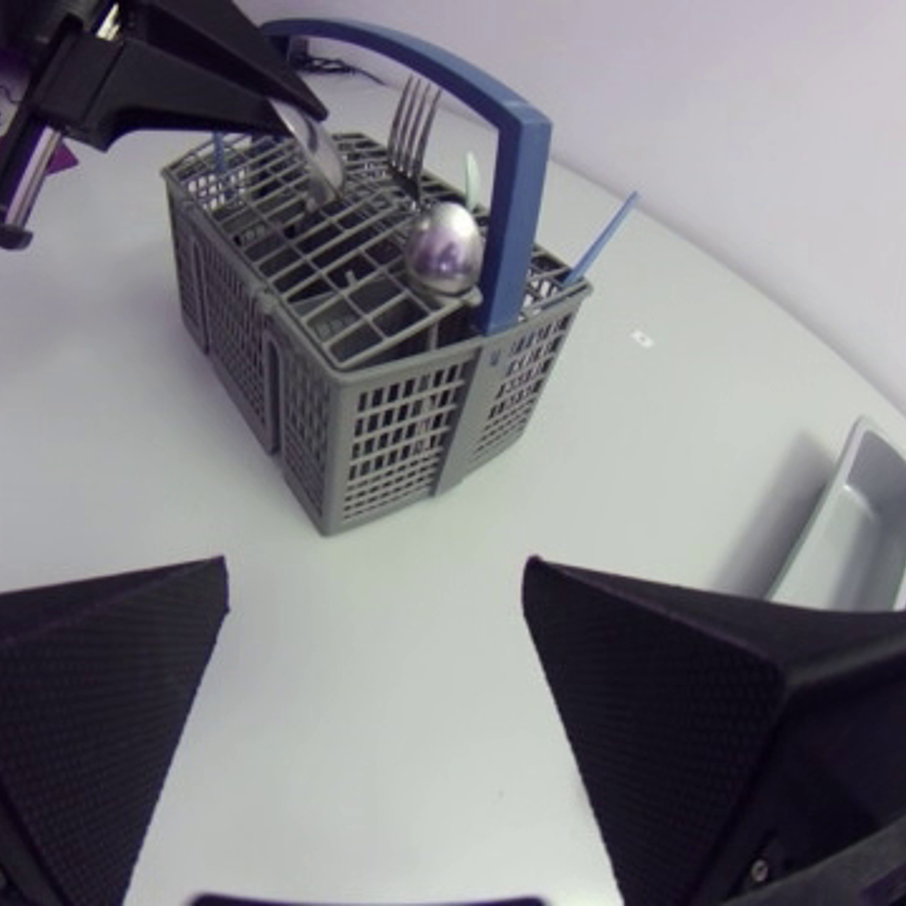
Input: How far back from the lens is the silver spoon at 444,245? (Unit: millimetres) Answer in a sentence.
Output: The silver spoon at 444,245 appears at a camera distance of 196 mm.
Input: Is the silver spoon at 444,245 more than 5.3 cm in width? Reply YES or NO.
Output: NO
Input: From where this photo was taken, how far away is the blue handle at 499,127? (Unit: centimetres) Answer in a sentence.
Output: The blue handle at 499,127 appears at a camera distance of 17.5 cm.
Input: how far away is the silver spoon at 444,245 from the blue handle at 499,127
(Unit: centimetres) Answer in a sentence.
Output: Measured in 3D, the distance from the blue handle at 499,127 to the silver spoon at 444,245 is 4.8 cm.
